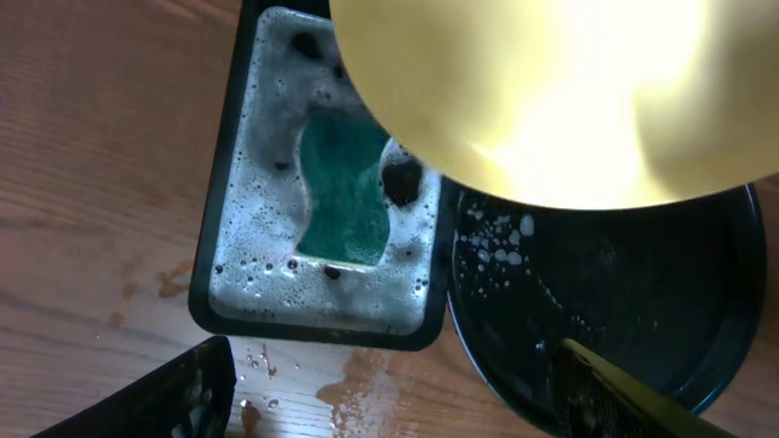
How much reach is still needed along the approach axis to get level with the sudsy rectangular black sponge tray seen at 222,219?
20.3 centimeters
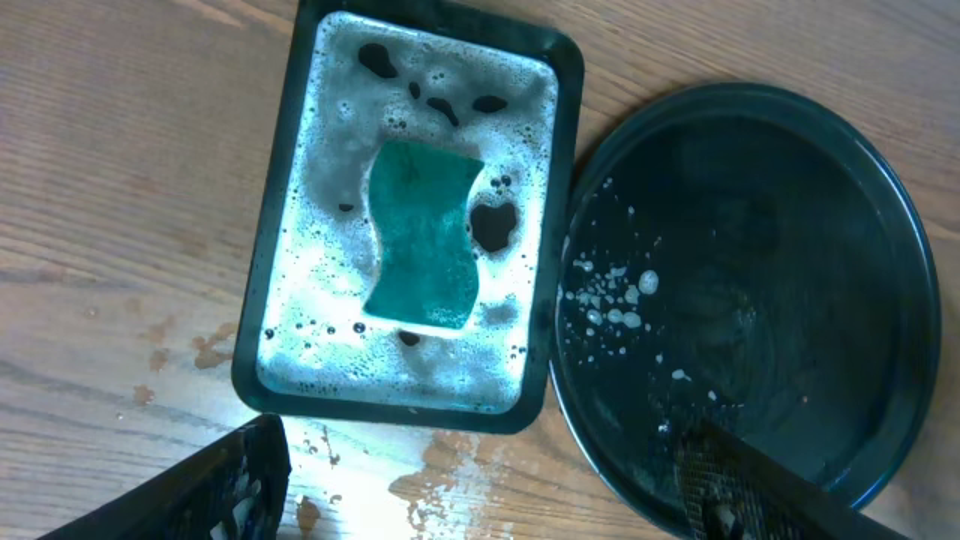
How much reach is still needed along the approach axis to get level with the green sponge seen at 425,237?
22.0 centimeters
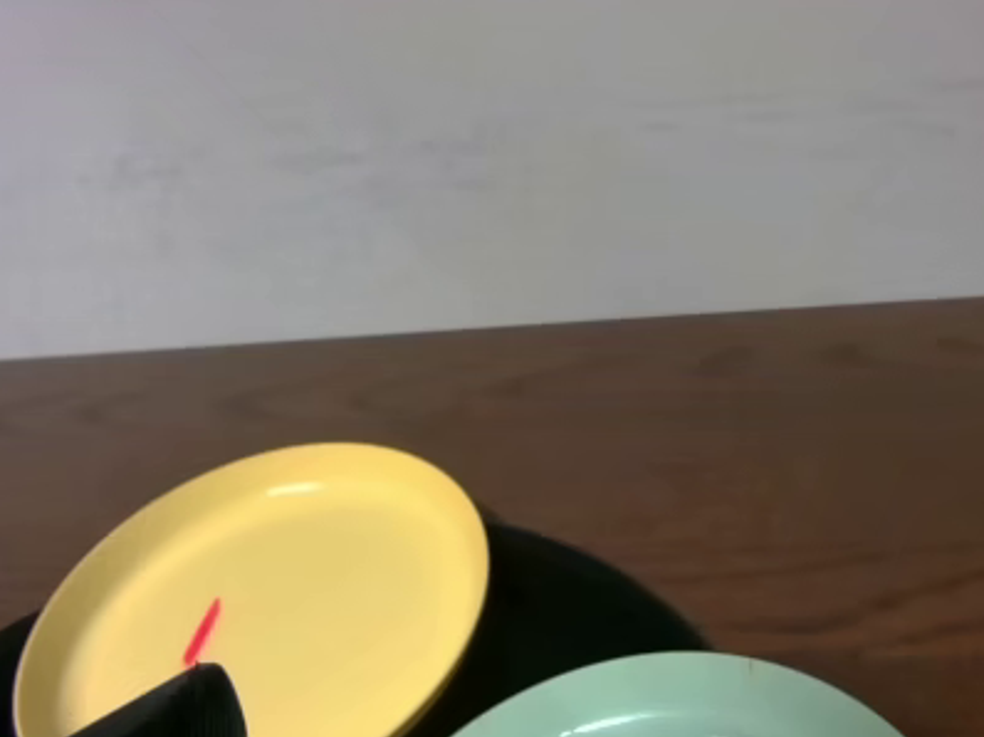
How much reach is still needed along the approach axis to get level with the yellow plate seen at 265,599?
21.0 centimeters
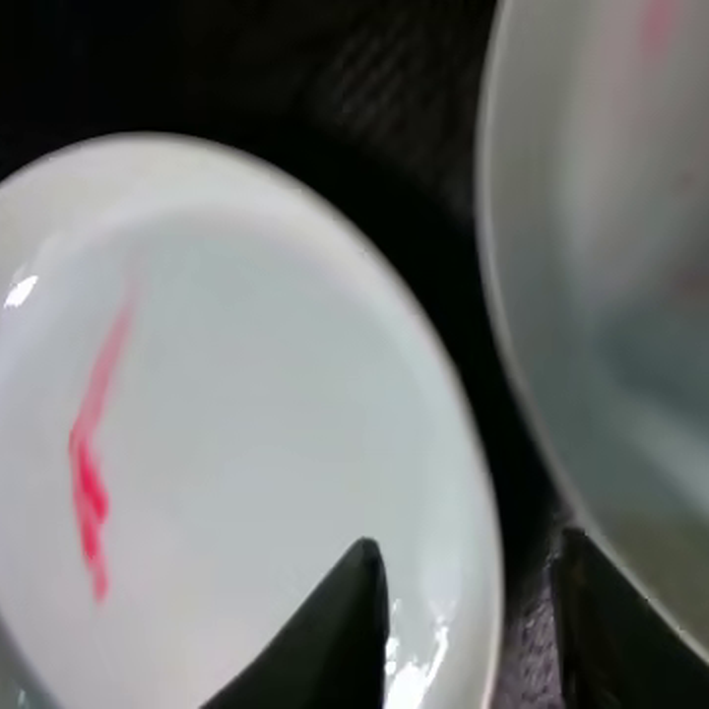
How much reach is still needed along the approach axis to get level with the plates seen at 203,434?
6.3 centimeters
